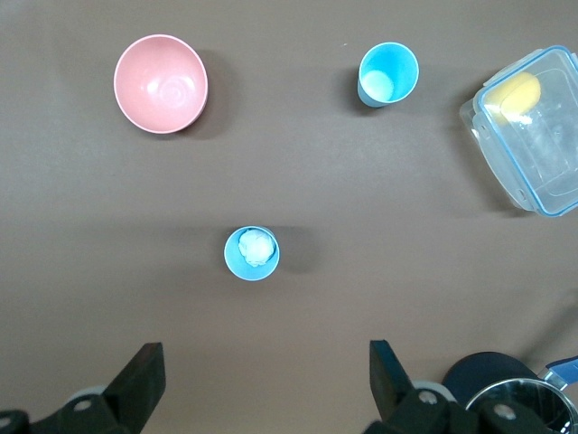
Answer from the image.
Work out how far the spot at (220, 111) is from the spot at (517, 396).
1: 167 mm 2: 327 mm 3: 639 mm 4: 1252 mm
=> 3
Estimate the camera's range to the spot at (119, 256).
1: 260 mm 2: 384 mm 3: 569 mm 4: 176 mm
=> 3
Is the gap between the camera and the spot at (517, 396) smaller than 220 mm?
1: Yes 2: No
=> 2
